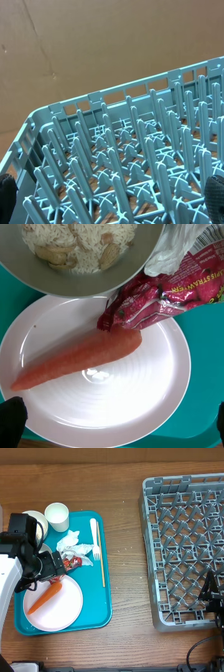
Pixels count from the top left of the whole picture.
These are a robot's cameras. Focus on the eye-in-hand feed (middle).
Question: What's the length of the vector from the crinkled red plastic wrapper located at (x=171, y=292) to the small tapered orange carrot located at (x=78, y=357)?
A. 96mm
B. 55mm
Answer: A

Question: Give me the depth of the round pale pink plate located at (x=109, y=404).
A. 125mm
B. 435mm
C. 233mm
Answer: C

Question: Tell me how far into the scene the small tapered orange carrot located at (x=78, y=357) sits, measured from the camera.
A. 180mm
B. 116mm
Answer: A

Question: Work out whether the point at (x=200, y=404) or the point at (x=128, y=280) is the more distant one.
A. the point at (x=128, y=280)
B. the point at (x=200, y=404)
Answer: B

